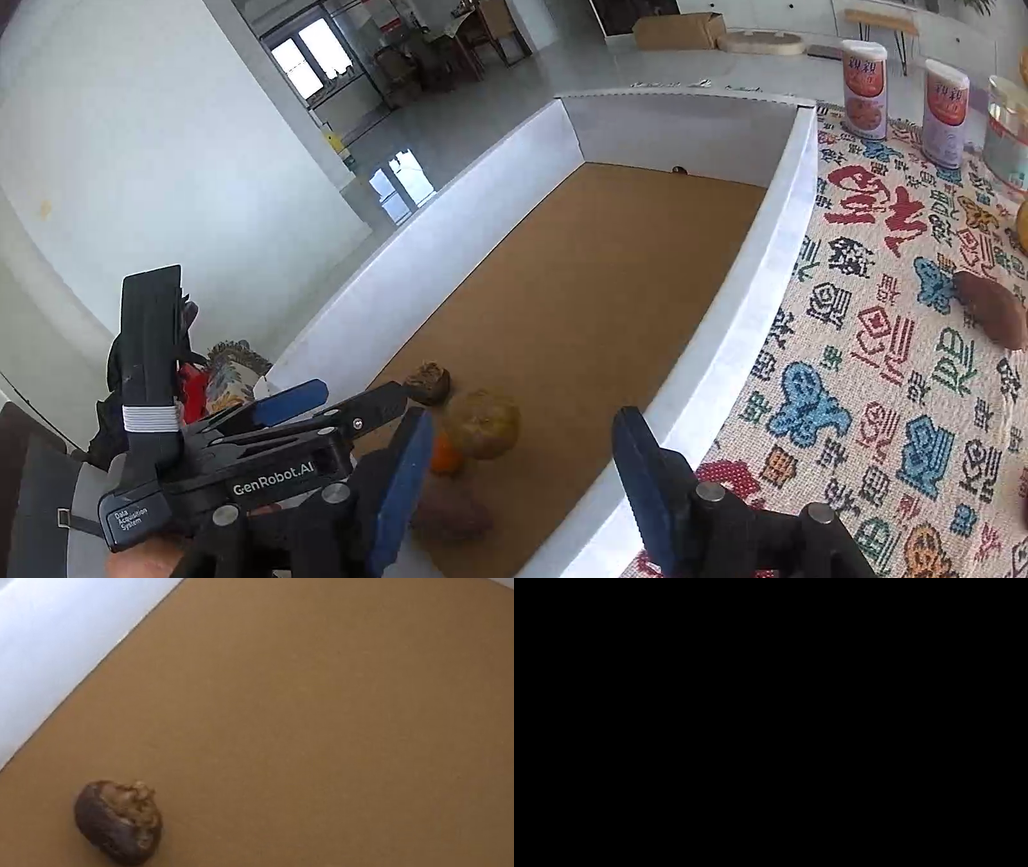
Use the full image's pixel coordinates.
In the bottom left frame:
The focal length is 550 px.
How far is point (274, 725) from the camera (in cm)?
29.4
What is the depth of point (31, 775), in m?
0.254
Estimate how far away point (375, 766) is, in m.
0.286
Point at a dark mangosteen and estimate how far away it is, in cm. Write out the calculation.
Location: (118, 822)
Opposite edges: (114, 863), (121, 783)
Size in the image = sqrt((121 - 114)^2 + (863 - 783)^2) = 80 px
Actual size ≈ 3.4 cm
Depth = focal length * actual size / size in the image = 550 * 3.4 / 80 = 23.4 cm
